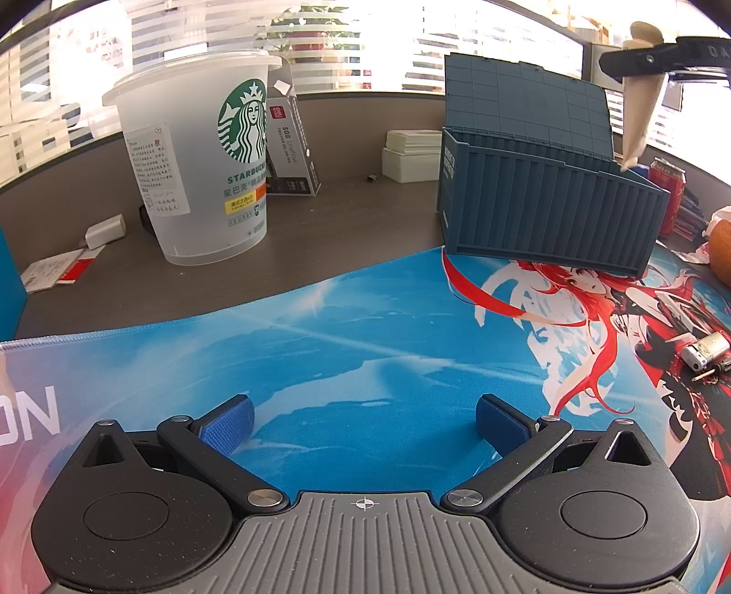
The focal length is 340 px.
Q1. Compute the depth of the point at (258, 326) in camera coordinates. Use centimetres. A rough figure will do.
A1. 20 cm

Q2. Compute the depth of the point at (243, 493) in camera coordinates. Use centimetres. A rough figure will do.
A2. 6 cm

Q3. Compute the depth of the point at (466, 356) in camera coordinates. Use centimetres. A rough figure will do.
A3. 19 cm

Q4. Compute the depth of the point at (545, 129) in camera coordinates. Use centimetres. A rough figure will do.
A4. 29 cm

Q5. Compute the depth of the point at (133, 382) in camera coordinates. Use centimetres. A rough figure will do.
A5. 16 cm

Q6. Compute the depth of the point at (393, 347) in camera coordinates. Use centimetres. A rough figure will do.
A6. 19 cm

